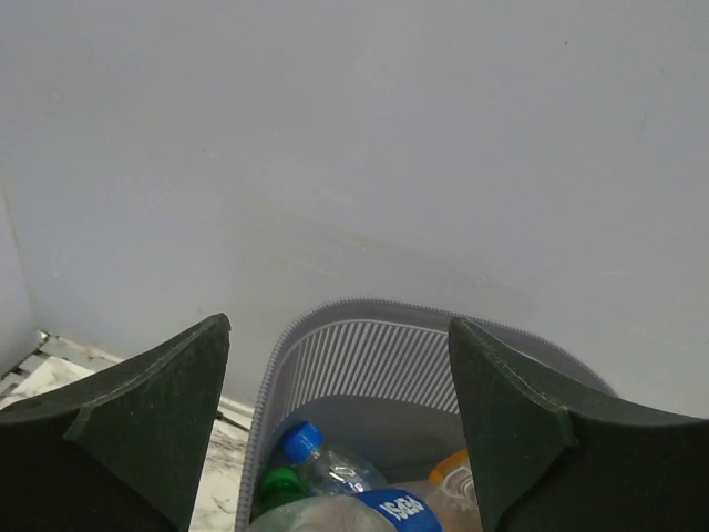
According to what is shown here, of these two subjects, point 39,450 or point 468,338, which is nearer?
point 39,450

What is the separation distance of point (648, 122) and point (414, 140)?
0.493 feet

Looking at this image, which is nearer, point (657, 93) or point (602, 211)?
point (657, 93)

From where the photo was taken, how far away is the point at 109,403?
0.08 metres

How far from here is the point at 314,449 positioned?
1.046 ft

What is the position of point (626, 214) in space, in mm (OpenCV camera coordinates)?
(192, -41, 308)

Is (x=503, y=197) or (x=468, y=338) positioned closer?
(x=468, y=338)

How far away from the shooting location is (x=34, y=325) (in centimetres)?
53.9

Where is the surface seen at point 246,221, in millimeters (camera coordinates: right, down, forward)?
(-100, -45, 388)

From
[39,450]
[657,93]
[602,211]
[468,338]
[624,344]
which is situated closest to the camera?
[39,450]

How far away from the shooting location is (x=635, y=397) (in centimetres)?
39.3

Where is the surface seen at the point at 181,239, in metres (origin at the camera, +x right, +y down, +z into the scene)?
(-0.171, -0.030, 0.417)

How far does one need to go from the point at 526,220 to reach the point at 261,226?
22.1 cm

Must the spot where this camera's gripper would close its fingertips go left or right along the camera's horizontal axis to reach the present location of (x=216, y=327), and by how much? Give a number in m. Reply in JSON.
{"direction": "left", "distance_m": 0.037}

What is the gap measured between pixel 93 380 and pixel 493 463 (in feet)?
0.29

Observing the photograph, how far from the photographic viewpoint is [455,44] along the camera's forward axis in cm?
27.6

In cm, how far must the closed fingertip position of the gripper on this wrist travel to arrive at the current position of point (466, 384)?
4.8

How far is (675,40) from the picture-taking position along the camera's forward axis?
0.820 ft

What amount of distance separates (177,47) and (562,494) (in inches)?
14.07

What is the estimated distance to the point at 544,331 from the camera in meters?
0.38

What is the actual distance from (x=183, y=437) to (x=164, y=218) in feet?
1.12

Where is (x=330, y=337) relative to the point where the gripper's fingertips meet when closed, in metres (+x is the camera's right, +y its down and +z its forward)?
(-0.012, 0.027, 0.150)

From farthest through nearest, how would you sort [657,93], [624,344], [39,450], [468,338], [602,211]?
[624,344], [602,211], [657,93], [468,338], [39,450]

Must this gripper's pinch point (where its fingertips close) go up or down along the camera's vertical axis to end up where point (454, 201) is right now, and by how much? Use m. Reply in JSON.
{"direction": "up", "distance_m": 0.073}

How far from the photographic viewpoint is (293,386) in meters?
0.29

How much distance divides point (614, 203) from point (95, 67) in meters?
0.41

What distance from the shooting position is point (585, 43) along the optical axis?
26.0 centimetres
